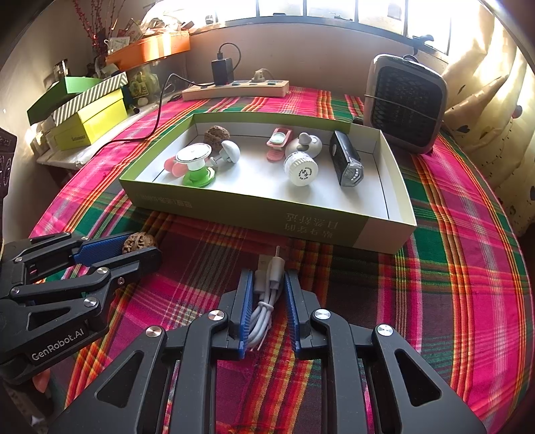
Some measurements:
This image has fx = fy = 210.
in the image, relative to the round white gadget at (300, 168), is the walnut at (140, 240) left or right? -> left
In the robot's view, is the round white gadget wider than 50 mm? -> no
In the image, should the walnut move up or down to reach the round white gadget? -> up
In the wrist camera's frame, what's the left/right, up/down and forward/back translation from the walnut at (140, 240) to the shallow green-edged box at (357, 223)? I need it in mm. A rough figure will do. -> right by 148 mm, up by 12 mm, back by 10 mm
